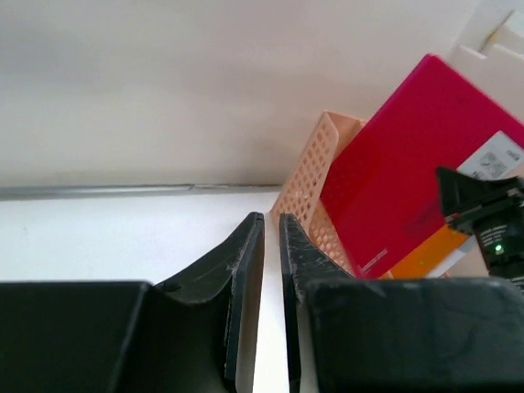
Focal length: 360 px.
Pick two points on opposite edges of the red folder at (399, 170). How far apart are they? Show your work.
Actual size ≈ 32.2 cm
Opposite edges: (334, 225), (488, 97)
Apparent size = √((488 - 334)² + (225 - 97)²) = 200 px
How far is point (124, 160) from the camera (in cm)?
67.2
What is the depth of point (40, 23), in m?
0.467
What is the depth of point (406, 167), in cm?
54.5
